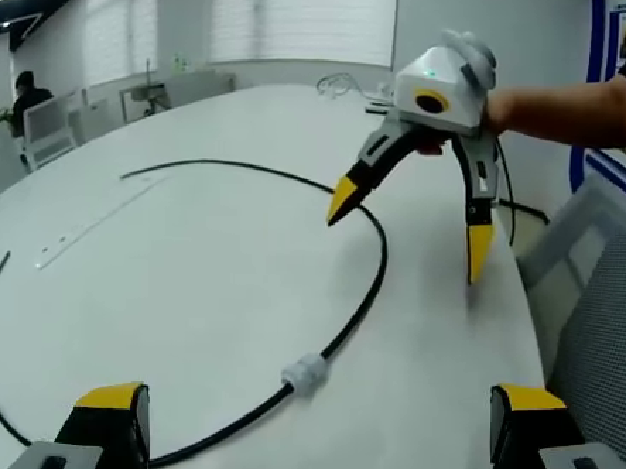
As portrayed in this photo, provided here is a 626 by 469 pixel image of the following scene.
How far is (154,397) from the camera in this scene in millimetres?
174

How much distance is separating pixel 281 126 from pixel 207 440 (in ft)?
2.620

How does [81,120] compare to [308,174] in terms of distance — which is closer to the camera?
[308,174]

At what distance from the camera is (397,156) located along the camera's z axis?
27.7 cm

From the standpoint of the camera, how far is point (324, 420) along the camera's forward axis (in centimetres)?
17.3

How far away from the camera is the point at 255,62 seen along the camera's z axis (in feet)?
7.860

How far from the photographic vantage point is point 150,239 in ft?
1.115

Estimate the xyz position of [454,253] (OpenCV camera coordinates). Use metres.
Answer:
(0.173, 0.021, 0.338)

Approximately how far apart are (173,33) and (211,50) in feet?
1.920

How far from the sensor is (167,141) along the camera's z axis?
2.326 feet

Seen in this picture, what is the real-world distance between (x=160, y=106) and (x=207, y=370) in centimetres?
323.2

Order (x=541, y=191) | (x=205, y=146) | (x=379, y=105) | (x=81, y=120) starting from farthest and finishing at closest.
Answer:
(x=81, y=120)
(x=541, y=191)
(x=379, y=105)
(x=205, y=146)

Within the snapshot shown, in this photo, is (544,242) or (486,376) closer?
(486,376)

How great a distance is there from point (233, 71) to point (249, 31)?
0.422 meters

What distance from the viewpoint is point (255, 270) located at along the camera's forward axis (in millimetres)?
301

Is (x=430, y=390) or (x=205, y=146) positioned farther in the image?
(x=205, y=146)

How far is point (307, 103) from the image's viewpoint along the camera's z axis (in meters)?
1.182

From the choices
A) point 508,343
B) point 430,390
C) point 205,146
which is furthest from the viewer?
point 205,146

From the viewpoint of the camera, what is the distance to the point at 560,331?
8.58 inches

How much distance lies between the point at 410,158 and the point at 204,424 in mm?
626

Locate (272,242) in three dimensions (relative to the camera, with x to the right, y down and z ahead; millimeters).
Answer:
(-47, 9, 343)

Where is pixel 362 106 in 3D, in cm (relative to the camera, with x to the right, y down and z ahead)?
(20.7, -54.8, 118.5)

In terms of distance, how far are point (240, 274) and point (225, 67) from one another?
9.378ft
